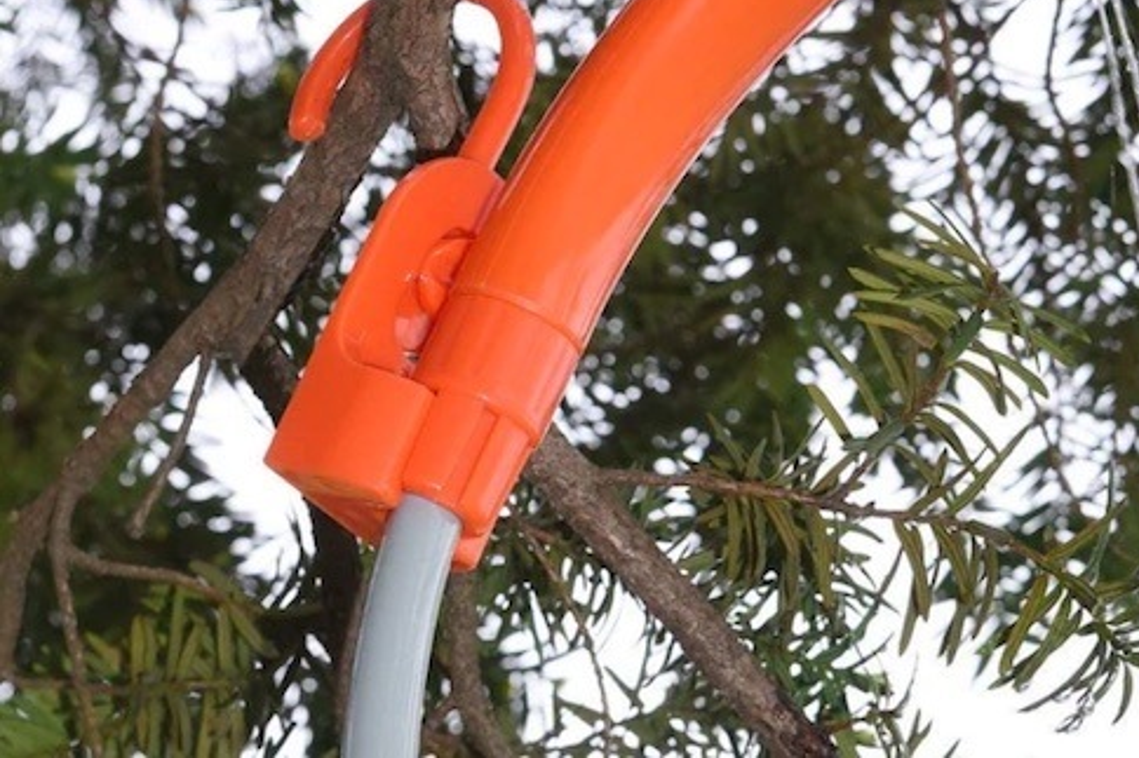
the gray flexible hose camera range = 22.5 inches
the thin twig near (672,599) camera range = 24.8 inches
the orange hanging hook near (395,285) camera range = 23.6 inches
